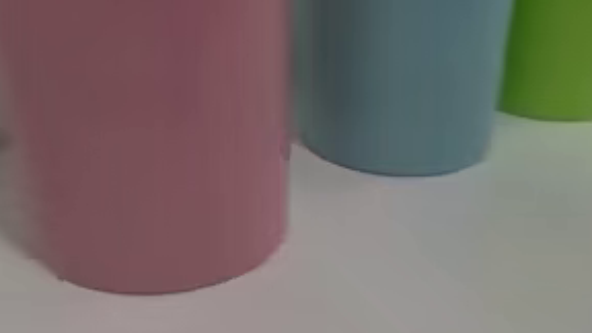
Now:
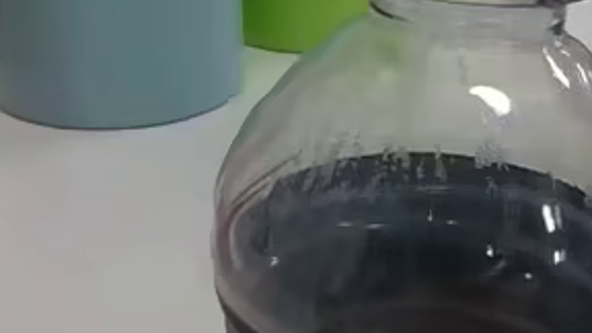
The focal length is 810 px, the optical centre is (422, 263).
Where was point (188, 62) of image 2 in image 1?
[460, 133]
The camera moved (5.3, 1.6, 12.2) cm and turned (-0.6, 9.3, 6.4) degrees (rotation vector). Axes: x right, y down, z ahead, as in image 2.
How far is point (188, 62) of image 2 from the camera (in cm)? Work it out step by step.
Match in image 1: (460, 133)
Lens distortion: small
Without the rotation = (460, 133) rotated by (0.6, -9.3, -6.4) degrees = (313, 127)
Shift in x = 313 - 188 = 125 px
Pixels from centre = 313 - 422 = -109 px
Depth = (focal length * move right - pixels from centre * move ahead) / shift = (810 * 5.3 - (-109) * 12.2) / 125 = (4293 - (-1329.8)) / 125 = 5622.8 / 125 = 45.0 cm
